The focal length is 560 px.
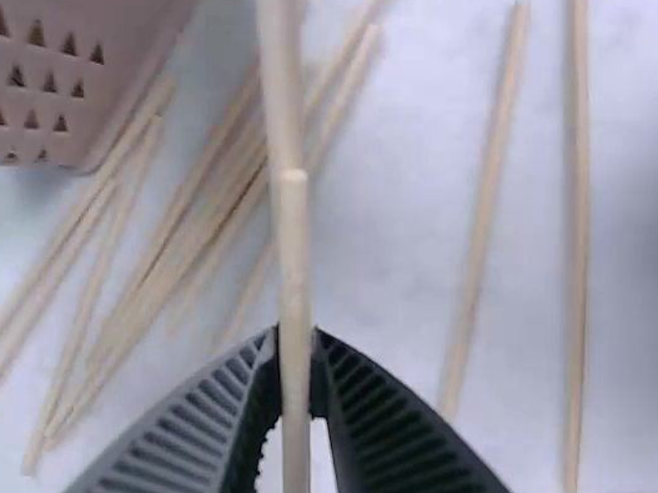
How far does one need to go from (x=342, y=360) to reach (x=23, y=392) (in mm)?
237

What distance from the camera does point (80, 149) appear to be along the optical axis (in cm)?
23.7

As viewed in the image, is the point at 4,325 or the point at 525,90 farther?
the point at 4,325

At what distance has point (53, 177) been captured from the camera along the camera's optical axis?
26.3 centimetres

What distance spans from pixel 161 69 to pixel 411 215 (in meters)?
0.12

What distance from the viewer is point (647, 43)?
19.7 centimetres

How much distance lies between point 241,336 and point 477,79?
0.14 meters

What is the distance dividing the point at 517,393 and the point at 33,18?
0.708ft

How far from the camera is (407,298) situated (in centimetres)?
23.0

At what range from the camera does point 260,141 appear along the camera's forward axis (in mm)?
235

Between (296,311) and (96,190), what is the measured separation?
0.18 metres

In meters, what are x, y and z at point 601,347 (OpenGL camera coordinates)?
(0.102, -0.038, -0.214)

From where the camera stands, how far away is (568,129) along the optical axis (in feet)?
0.68

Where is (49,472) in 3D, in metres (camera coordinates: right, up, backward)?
(-0.143, -0.116, -0.289)

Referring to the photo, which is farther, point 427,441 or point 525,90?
point 525,90

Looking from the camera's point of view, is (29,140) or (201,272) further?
(201,272)

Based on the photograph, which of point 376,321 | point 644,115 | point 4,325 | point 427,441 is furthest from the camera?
point 4,325

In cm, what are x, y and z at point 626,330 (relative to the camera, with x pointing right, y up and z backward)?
(11.0, -3.1, -21.1)

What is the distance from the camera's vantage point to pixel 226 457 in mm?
90

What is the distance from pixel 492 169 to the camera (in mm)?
215

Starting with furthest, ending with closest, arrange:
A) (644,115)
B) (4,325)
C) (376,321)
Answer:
1. (4,325)
2. (376,321)
3. (644,115)

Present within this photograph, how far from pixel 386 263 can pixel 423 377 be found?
4.9cm

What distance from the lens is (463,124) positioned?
0.708 ft
